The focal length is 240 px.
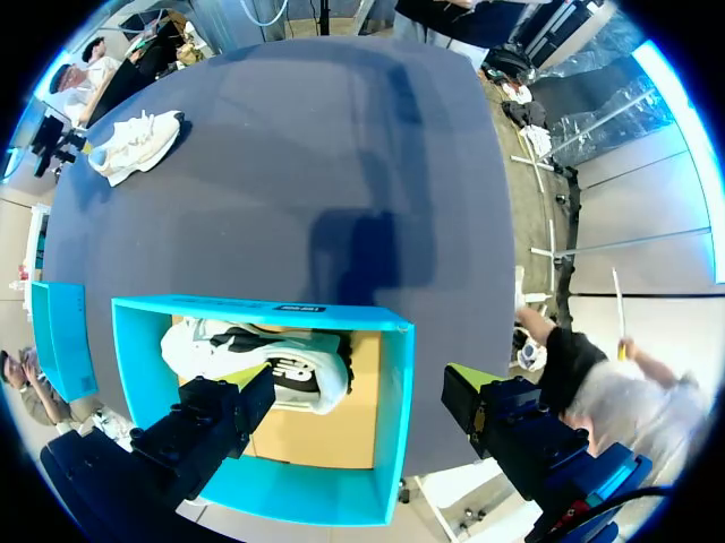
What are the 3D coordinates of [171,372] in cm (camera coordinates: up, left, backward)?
(-16.8, 33.1, -29.7)

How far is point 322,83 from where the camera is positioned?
1.156 feet

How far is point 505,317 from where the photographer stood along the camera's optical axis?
35.6cm

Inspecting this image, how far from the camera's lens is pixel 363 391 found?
12.98 inches

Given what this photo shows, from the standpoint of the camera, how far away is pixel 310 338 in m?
0.30

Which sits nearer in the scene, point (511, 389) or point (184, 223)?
point (511, 389)

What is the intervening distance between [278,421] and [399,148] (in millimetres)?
489

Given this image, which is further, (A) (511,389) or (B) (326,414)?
(B) (326,414)

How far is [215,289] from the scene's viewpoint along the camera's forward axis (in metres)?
0.33

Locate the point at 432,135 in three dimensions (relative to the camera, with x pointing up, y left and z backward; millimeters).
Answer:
(252, -127, -360)

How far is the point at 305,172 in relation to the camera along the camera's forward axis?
344mm

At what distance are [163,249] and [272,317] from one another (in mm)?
320

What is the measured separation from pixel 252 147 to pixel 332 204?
7.32 inches

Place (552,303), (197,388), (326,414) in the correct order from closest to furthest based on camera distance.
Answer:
(197,388) → (326,414) → (552,303)

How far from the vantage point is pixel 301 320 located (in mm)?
197

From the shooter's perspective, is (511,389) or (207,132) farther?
(207,132)

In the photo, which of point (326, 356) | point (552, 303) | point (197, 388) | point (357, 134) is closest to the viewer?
point (197, 388)

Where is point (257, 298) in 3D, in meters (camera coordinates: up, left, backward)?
(-0.032, 0.153, -0.332)

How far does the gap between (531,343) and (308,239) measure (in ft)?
4.30

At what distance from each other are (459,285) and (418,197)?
0.15m

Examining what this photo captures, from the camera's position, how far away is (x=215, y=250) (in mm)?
331

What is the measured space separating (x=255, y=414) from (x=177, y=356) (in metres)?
0.28

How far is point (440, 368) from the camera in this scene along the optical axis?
1.132ft
